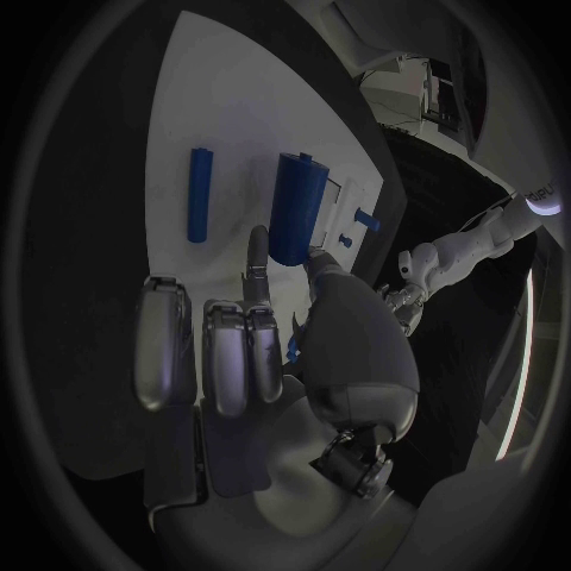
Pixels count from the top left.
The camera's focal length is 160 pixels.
Estimate depth: the spot at (287, 143).
[1] 8.4 centimeters
[2] 5.7 centimeters
[3] 12.5 centimeters
[4] 18.7 centimeters
=> [3] 12.5 centimeters
Camera-to-spot at (278, 273) range?
[1] 35.1 centimeters
[2] 109.9 centimeters
[3] 62.2 centimeters
[4] 19.9 centimeters
=> [4] 19.9 centimeters
Let me know the depth of the spot at (198, 140).
[1] 2.1 centimeters
[2] 3.4 centimeters
[3] 5.3 centimeters
[4] 8.3 centimeters
=> [4] 8.3 centimeters
Say the depth of the spot at (268, 213).
[1] 6.9 centimeters
[2] 32.8 centimeters
[3] 15.0 centimeters
[4] 71.7 centimeters
=> [3] 15.0 centimeters
